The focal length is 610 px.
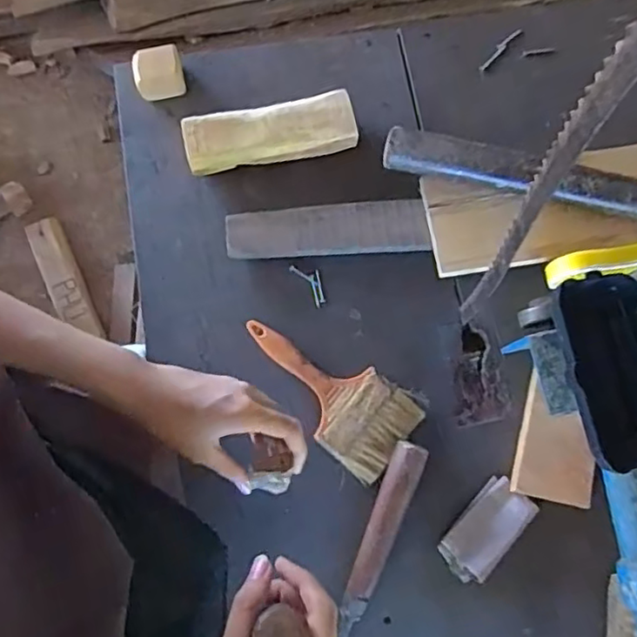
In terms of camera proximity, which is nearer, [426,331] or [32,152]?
[426,331]

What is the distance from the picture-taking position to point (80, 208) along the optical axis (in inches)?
55.14

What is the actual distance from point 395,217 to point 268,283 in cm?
14.7

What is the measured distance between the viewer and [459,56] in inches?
27.23

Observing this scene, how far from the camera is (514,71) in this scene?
0.691 metres

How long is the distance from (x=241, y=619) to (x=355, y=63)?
561mm

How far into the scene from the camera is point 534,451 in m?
0.593

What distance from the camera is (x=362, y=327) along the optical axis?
61.9 centimetres

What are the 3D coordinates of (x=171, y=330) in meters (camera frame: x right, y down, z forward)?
(-0.151, 0.012, 0.628)

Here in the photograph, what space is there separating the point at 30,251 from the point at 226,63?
892mm

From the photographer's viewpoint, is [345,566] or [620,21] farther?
[620,21]

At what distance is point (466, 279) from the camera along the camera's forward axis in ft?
2.043

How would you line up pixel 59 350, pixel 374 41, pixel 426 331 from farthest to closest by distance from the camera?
pixel 374 41, pixel 426 331, pixel 59 350

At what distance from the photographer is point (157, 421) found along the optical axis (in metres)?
0.437

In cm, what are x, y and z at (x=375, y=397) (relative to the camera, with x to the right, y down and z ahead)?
(5.6, 7.7, 59.5)

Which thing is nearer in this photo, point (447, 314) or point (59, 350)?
point (59, 350)

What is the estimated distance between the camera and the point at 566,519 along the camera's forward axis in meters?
0.587

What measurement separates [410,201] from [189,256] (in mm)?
237

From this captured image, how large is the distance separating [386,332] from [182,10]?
43.42 inches

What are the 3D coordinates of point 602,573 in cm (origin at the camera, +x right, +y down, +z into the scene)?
(27.0, 24.2, 57.8)

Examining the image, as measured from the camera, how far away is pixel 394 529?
0.562m

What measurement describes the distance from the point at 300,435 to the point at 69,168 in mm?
1212

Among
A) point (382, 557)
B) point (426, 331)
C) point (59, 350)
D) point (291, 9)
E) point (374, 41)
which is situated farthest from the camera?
point (291, 9)
